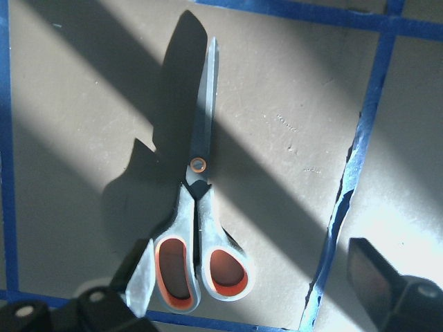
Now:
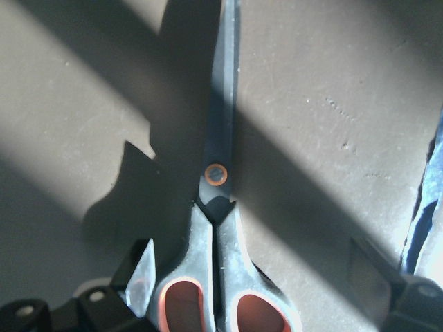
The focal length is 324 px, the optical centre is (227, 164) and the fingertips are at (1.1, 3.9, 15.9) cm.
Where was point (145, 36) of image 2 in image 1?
[152, 66]
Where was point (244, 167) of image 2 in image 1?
[218, 161]
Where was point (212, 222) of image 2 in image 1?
[194, 198]
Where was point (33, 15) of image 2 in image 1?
[74, 47]
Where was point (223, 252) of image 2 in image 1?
[201, 219]
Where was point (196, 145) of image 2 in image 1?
[185, 143]
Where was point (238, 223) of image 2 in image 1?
[212, 199]
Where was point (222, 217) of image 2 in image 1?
[202, 194]
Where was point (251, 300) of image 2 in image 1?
[220, 254]
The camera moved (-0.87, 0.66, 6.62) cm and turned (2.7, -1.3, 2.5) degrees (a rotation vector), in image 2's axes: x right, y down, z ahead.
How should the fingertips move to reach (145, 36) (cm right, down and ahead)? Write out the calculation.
In image 1: (152, 66)
Lens distortion: small
Corrected for the turn = (152, 66) rotated by (-2.7, 1.3, -2.5) degrees = (157, 86)
Shift in y = 86 - 36 = 50 px
Pixels from centre = 86 - 164 = -78 px
Depth = (focal length · move down - pixels from centre · move ahead) / shift = (324 · 0.66 - (-78) · 6.62) / 50 = (213.84 - (-516.36)) / 50 = 730.2 / 50 = 14.6 cm
Right of the camera = (x - centre x) · depth / focal length = (145 - 227) · 14.6 / 324 = -3.7 cm
Down from the camera = (y - centre y) · depth / focal length = (36 - 164) · 14.6 / 324 = -5.8 cm
Offset = (right, down, depth) - fingertips = (-3.7, -5.8, 14.6) - (1.1, 3.9, 15.9) = (-4.8, -9.7, -1.3) cm
Would the fingertips close on that exact spot? no
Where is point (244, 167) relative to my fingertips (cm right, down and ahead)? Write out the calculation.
In image 1: (218, 161)
Lens distortion: small
Corrected for the turn = (218, 161) rotated by (-2.7, 1.3, -2.5) degrees = (226, 177)
Shift in x = 226 - 244 = -18 px
Pixels from centre = 226 - 227 = -1 px
Depth = (focal length · move right - pixels from centre · move ahead) / shift = (324 · (-0.87) - (-1) · 6.62) / (-18) = (-281.88 - (-6.62)) / (-18) = -275.26 / (-18) = 15.3 cm
Right of the camera = (x - centre x) · depth / focal length = (244 - 227) · 15.3 / 324 = 0.8 cm
Down from the camera = (y - centre y) · depth / focal length = (167 - 164) · 15.3 / 324 = 0.1 cm
Offset = (right, down, depth) - fingertips = (0.8, 0.1, 15.3) - (1.1, 3.9, 15.9) = (-0.3, -3.8, -0.6) cm
Would the fingertips close on that exact spot? no
